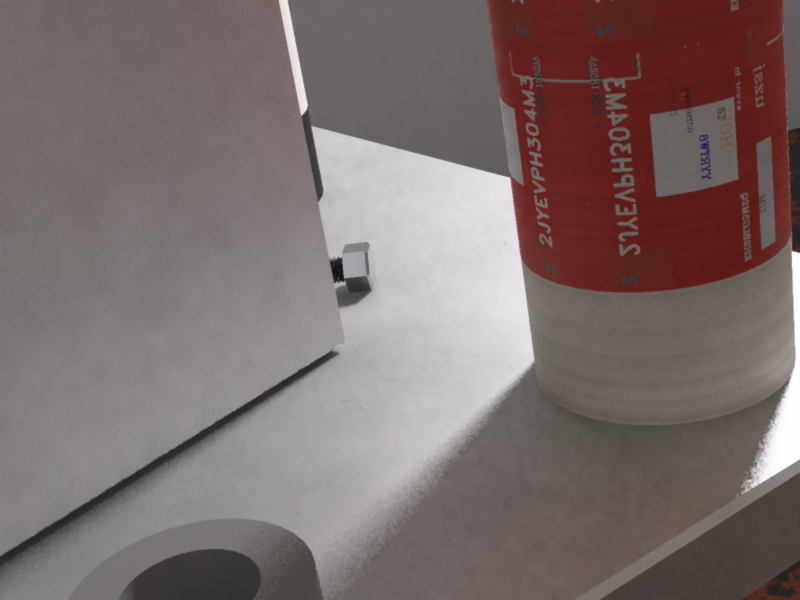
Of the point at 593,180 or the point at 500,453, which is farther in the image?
the point at 500,453

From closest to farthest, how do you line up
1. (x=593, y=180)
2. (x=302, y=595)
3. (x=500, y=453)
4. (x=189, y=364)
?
(x=302, y=595) < (x=593, y=180) < (x=500, y=453) < (x=189, y=364)

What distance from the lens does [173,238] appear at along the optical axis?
362 millimetres

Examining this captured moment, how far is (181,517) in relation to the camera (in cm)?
34.3

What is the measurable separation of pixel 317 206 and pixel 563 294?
95mm

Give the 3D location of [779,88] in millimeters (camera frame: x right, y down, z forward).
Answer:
(97, -54, 328)

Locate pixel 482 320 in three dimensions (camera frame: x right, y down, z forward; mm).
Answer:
(28, 7, 427)

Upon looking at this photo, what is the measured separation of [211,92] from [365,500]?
124 millimetres

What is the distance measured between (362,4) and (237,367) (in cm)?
262.0

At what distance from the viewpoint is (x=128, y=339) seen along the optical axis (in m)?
0.356

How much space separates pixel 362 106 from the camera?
117.89 inches

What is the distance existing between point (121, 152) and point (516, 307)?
5.93 inches

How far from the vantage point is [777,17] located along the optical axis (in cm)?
32.1

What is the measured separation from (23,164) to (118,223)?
0.110 feet

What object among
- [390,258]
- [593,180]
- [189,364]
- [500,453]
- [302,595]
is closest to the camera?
[302,595]

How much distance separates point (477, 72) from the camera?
3067 mm

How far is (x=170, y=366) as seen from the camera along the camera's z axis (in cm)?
36.8

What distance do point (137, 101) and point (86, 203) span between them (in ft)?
0.103

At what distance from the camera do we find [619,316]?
338mm

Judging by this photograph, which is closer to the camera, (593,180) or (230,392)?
(593,180)

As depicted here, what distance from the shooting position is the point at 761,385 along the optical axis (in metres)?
0.349

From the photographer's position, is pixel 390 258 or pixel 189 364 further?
pixel 390 258

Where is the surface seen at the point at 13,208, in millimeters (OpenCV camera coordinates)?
(-98, -23, 322)
